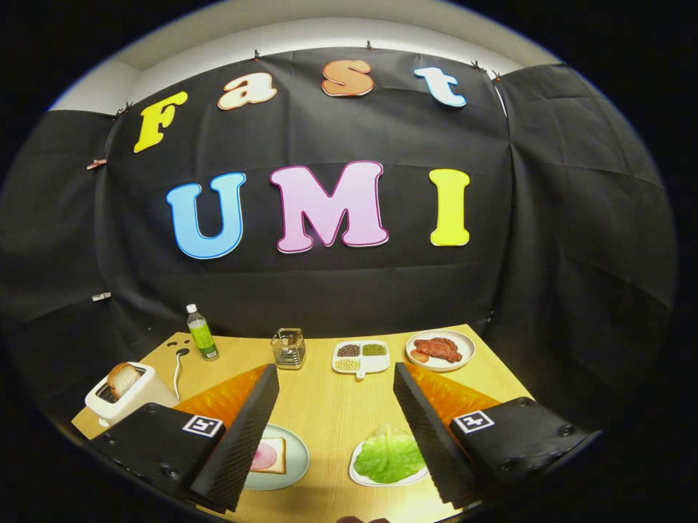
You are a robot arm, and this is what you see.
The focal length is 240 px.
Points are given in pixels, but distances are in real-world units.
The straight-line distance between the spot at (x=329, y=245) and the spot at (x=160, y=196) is seventy-four centimetres.
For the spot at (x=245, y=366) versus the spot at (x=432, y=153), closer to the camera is the spot at (x=245, y=366).
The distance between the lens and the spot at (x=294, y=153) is seventy-three centimetres.
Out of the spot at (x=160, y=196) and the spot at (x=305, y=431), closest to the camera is the spot at (x=305, y=431).
